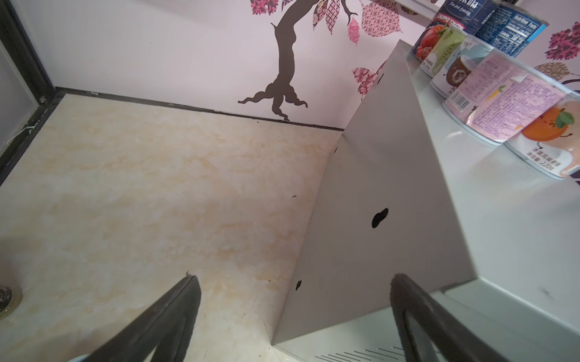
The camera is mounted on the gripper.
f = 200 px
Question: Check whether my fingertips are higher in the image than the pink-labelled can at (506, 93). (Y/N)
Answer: N.

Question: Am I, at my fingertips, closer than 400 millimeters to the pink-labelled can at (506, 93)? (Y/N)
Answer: Y.

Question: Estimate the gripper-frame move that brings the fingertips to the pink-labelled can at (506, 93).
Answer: 204 millimeters right, 64 millimeters up, 138 millimeters forward.

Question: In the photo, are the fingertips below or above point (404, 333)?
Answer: Above.

